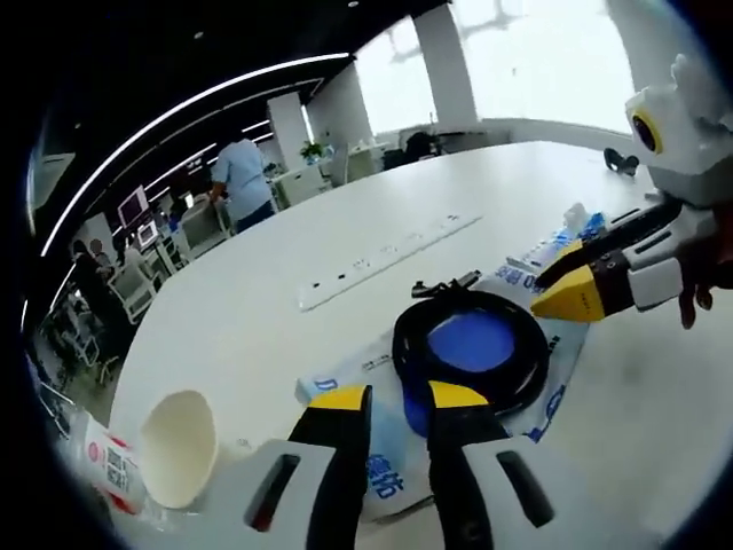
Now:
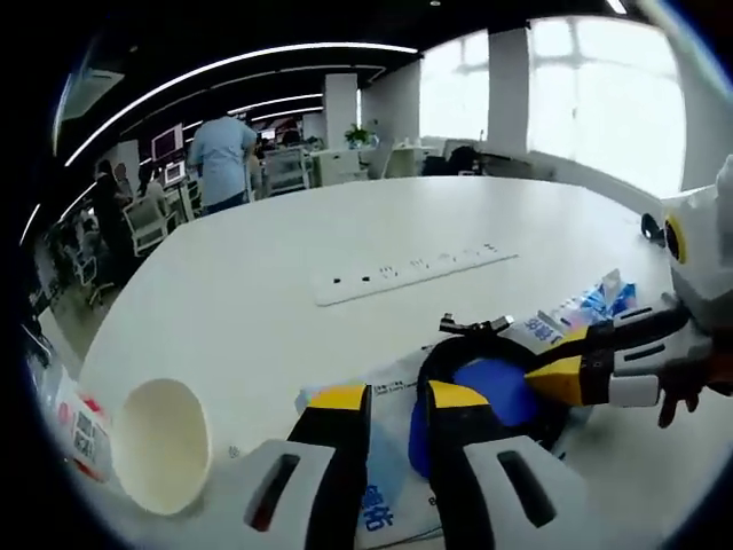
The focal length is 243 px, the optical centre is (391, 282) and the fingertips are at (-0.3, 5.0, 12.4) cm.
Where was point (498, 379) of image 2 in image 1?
[475, 333]
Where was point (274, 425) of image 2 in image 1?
[278, 418]
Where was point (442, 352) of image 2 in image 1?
[416, 315]
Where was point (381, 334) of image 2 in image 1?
[362, 318]
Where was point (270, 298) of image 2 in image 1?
[260, 316]
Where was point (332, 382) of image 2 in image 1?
[325, 368]
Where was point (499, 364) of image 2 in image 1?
[474, 318]
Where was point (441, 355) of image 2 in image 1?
[415, 319]
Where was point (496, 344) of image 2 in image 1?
[467, 296]
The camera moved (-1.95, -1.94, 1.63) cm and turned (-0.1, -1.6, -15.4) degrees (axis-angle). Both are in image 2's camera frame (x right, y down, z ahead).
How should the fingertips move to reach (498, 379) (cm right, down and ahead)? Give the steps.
Same point in image 1: (475, 333)
Lens distortion: too large to triangulate
Estimated depth ≈ 15.1 cm
Right of the camera ≈ 7.7 cm
Down from the camera ≈ 6.9 cm
Offset = (right, down, depth) − fingertips = (7.7, 6.9, 15.1) − (-0.3, 5.0, 12.4) = (8.0, 1.9, 2.7) cm
Between the fingers? no
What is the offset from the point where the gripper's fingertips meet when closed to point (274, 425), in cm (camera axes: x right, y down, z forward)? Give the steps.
Same point in image 1: (278, 418)
Lens distortion: too large to triangulate
Estimated depth ≈ 13.3 cm
Right of the camera ≈ -8.1 cm
Down from the camera ≈ 9.9 cm
Offset = (right, down, depth) − fingertips = (-8.1, 9.9, 13.3) − (-0.3, 5.0, 12.4) = (-7.8, 4.9, 0.9) cm
Between the fingers? no
